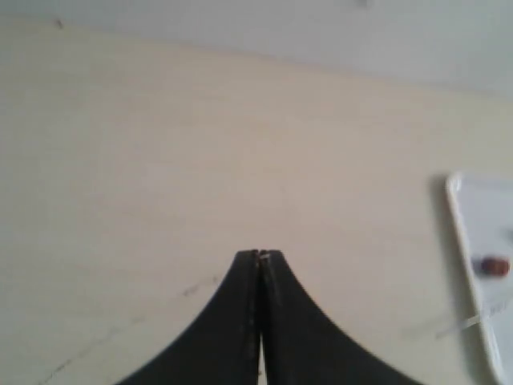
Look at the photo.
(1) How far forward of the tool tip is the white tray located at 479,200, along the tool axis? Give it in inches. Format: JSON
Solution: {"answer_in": 12.8}
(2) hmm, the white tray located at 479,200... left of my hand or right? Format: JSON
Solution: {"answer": "right"}
